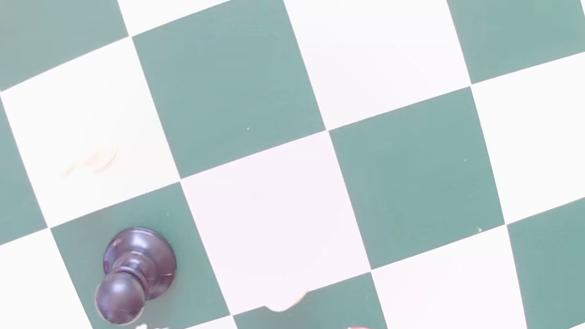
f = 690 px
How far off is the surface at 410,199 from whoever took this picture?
17.0 cm
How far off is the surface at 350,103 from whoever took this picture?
16.5 cm
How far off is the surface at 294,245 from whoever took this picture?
17.2 cm
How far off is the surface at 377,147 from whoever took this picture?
16.8 cm
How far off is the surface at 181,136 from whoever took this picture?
16.6 cm
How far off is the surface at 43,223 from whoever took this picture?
16.9 cm
